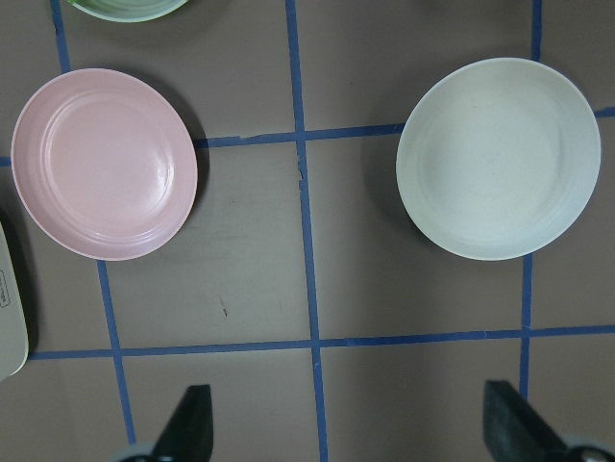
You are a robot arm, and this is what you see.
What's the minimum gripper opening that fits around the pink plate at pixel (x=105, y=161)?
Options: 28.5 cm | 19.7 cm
19.7 cm

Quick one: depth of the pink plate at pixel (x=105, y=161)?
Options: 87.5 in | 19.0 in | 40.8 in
19.0 in

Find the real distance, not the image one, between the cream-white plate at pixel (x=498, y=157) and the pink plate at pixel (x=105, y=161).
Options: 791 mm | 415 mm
415 mm

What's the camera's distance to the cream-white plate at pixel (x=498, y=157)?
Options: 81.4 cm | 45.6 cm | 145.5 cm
45.6 cm

